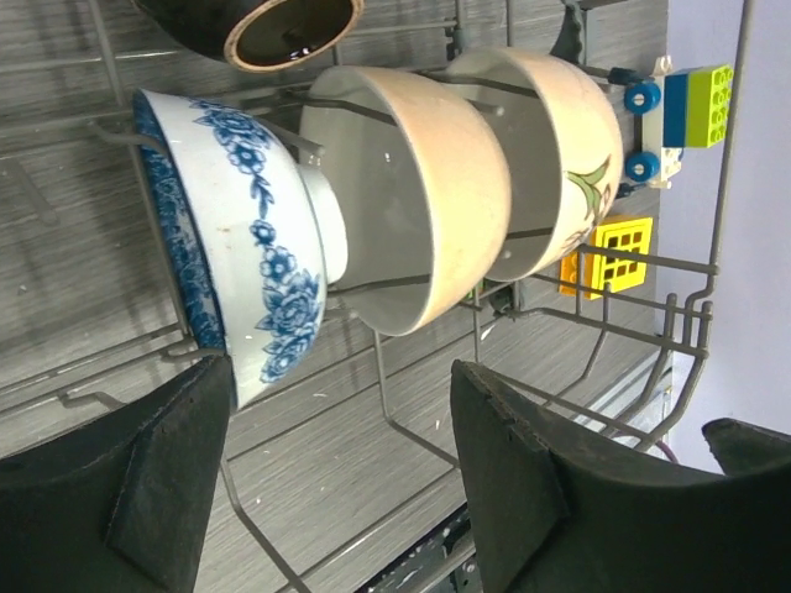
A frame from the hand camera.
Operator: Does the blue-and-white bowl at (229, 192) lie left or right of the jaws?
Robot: Pretty sure it's left.
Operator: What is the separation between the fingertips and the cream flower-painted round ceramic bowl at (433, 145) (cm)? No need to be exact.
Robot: About 8 cm straight-line.
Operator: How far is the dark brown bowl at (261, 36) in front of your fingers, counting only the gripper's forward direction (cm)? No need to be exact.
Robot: 10 cm.
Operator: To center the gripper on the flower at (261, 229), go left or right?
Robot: Pretty sure it's left.
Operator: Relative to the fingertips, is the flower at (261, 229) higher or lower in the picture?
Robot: The flower at (261, 229) is higher in the picture.
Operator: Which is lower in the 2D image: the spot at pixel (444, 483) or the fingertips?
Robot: The spot at pixel (444, 483) is lower in the 2D image.
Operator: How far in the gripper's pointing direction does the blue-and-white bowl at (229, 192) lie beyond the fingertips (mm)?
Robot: Approximately 36 mm.
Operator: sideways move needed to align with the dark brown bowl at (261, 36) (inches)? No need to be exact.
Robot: About 1 in left, I think.
